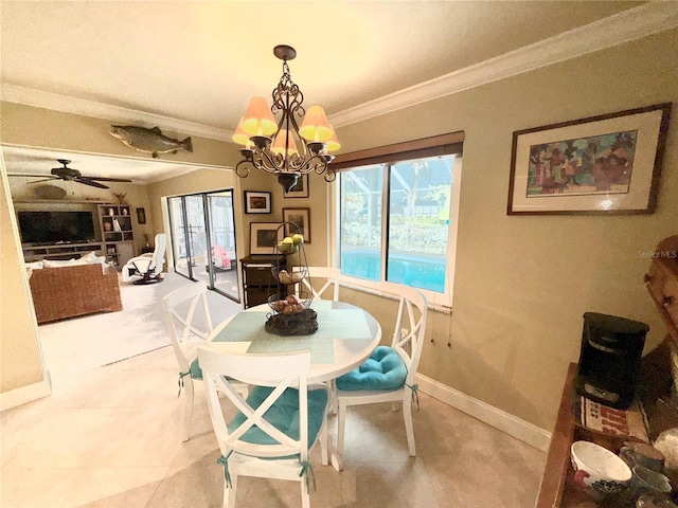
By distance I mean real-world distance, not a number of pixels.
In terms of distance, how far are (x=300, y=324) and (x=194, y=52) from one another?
165 cm

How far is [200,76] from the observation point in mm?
1723

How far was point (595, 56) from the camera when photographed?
1265 mm

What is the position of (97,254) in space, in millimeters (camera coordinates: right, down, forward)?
(-5981, 13, 6391)

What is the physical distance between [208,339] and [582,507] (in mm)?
1570

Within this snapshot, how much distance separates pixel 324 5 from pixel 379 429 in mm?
2380

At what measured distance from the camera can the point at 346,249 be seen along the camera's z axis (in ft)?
9.00

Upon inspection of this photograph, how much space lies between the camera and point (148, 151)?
2451 mm

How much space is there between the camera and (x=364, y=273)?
2611 millimetres

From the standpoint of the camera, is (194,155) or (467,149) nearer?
(467,149)

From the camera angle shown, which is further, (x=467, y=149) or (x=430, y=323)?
(x=430, y=323)

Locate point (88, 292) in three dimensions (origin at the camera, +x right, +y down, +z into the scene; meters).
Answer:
(-3.56, 0.55, 3.66)

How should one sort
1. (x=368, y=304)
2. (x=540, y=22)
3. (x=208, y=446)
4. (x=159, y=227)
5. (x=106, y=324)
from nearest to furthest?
(x=540, y=22)
(x=208, y=446)
(x=368, y=304)
(x=106, y=324)
(x=159, y=227)

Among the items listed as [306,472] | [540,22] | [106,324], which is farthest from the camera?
[106,324]

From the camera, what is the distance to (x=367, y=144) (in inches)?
89.0

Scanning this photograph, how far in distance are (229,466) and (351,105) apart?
8.20 feet

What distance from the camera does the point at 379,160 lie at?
7.11 ft

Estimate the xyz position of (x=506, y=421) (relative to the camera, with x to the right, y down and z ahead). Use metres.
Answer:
(1.11, 1.11, 1.70)

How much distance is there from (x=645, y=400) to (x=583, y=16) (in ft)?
5.50

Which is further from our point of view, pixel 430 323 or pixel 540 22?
pixel 430 323

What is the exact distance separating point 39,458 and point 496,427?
2.86m

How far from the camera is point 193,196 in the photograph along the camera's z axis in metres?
5.12

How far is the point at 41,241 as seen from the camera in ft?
19.0
